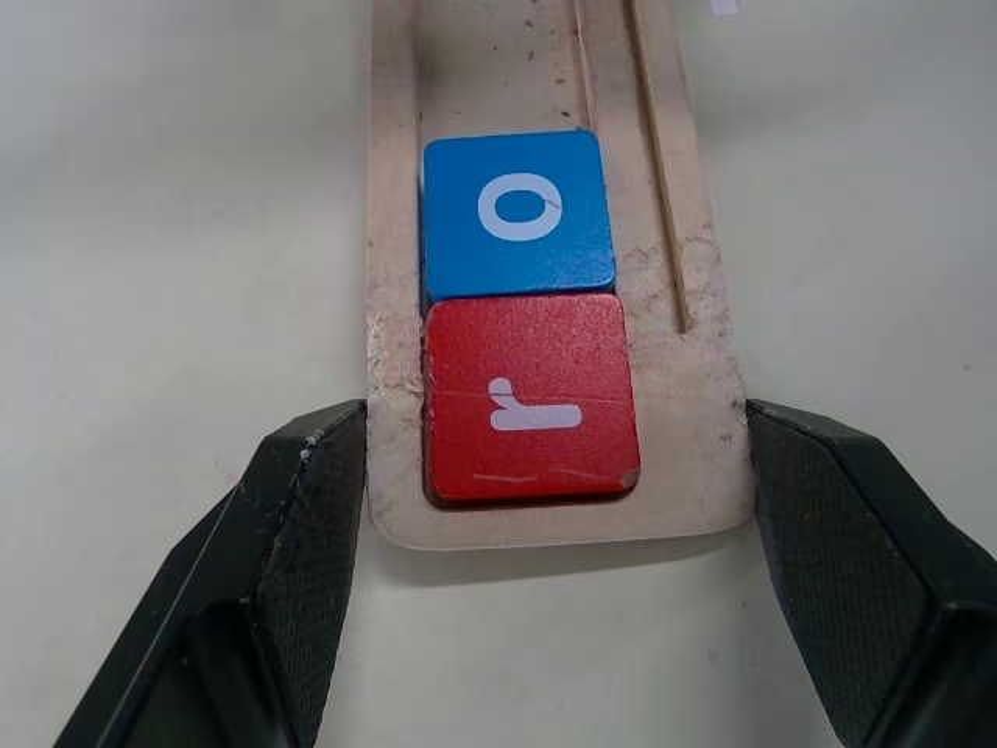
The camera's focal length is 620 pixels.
From this photo, how wide is the blue block?
a) 0.031 metres
b) 0.049 metres
Answer:
a)
